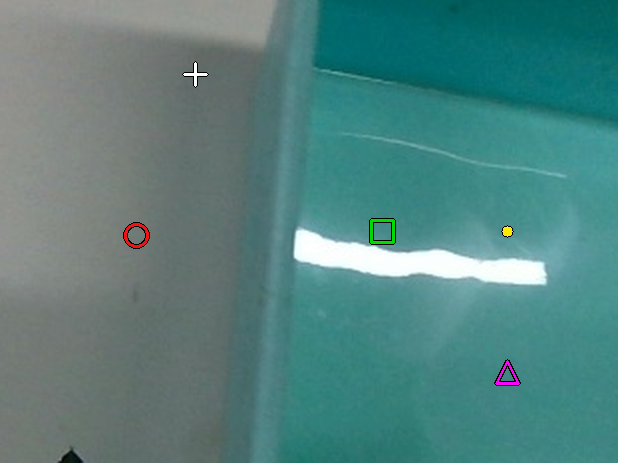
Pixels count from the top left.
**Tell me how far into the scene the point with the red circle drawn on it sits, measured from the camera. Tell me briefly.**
Roughly 18.8 cm from the viewpoint.

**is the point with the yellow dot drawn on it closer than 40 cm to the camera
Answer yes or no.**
yes

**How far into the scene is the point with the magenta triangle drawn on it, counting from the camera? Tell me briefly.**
Somewhere near 20.0 cm.

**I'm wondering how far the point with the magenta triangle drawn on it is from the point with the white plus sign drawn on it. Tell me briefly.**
Around 10.6 cm.

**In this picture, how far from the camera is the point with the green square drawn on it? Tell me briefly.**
Approximately 19.9 cm.

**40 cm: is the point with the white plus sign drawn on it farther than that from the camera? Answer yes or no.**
no

